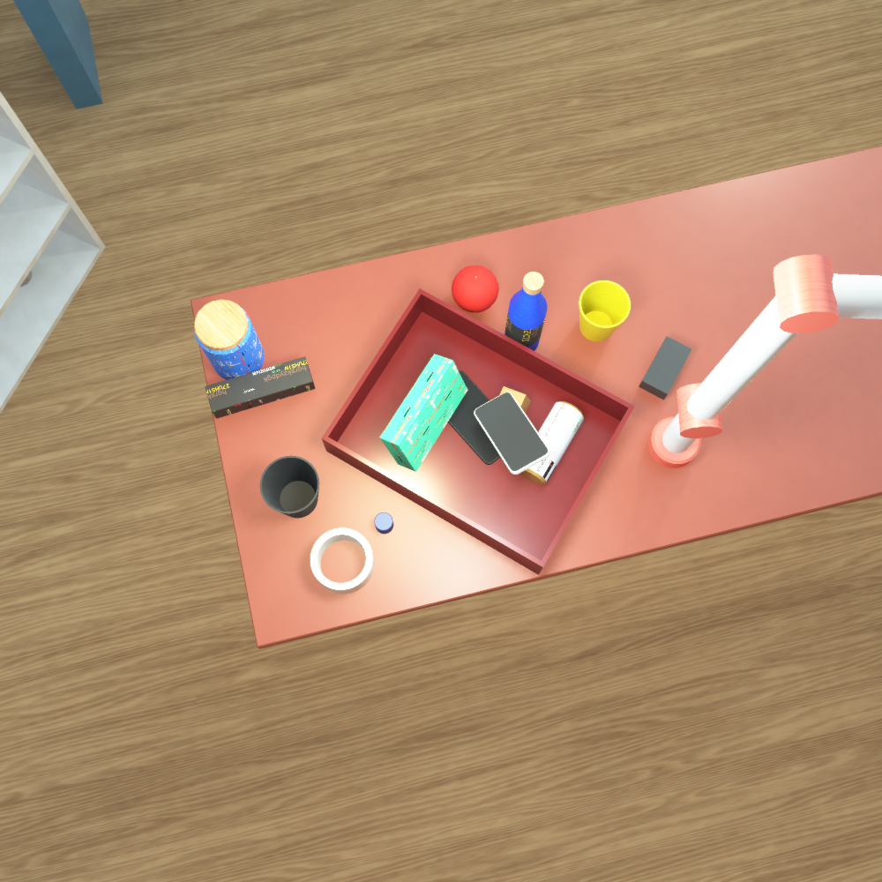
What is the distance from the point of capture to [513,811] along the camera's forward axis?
7.796 ft

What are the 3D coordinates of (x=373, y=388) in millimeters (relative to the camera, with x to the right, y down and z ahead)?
(-113, -88, 1701)

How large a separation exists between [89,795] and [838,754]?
69.74 inches

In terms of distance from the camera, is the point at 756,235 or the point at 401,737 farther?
the point at 401,737

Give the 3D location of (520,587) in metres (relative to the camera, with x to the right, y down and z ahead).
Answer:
(0.198, 0.365, 2.523)

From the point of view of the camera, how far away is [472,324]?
1.665 meters

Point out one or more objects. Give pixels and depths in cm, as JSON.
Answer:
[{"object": "can", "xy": [555, 439], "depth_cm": 162.1}, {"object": "phone", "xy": [512, 433], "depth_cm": 159.0}]

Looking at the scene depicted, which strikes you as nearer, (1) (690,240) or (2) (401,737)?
(1) (690,240)

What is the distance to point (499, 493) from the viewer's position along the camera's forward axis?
1651mm

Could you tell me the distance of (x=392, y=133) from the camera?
113.56 inches

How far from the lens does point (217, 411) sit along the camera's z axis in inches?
65.30

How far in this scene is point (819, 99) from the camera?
9.573 feet

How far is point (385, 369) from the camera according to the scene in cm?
171.1

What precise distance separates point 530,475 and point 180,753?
1293 millimetres

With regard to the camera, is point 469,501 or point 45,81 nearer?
point 469,501

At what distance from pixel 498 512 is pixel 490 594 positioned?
91.6 centimetres

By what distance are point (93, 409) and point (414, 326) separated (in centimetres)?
126.6

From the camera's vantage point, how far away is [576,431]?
1651 mm
